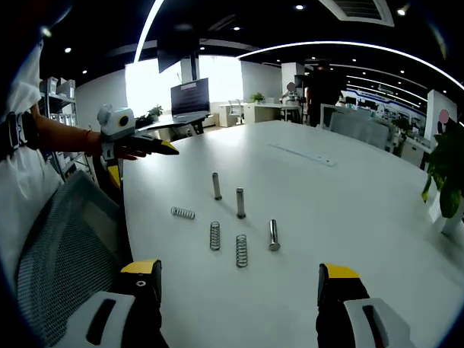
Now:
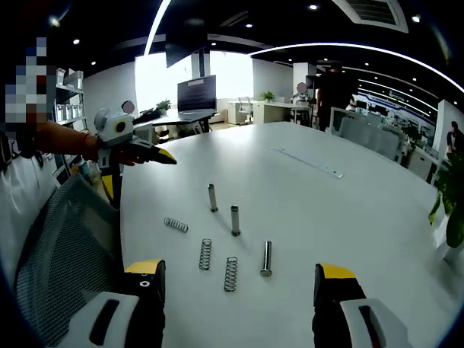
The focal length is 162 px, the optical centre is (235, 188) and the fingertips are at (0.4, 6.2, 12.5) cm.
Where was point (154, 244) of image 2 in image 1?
[162, 233]
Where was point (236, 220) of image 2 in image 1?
[241, 203]
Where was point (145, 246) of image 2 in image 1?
[153, 235]
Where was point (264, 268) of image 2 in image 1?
[272, 242]
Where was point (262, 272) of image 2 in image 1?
[271, 246]
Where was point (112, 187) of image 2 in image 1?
[118, 178]
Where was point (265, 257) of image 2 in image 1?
[272, 233]
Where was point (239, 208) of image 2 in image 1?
[244, 191]
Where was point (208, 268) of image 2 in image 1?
[219, 248]
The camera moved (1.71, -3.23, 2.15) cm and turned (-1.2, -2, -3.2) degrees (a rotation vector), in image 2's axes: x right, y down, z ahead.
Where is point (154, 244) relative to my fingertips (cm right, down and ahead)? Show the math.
Same point in image 1: (162, 233)
Lens distortion: too large to triangulate
Depth ≈ 25.0 cm
Right of the camera ≈ -14.6 cm
Down from the camera ≈ 9.9 cm
From the fingertips = (right, down, depth) - fingertips = (-14.6, 9.9, 25.0) - (0.4, 6.2, 12.5) = (-15.0, 3.7, 12.5) cm
Between the fingers? no
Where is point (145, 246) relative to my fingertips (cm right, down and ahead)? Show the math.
Same point in image 1: (153, 235)
Lens distortion: too large to triangulate
Depth ≈ 24.5 cm
Right of the camera ≈ -16.2 cm
Down from the camera ≈ 10.4 cm
From the fingertips = (right, down, depth) - fingertips = (-16.2, 10.4, 24.5) - (0.4, 6.2, 12.5) = (-16.6, 4.2, 12.0) cm
Between the fingers? no
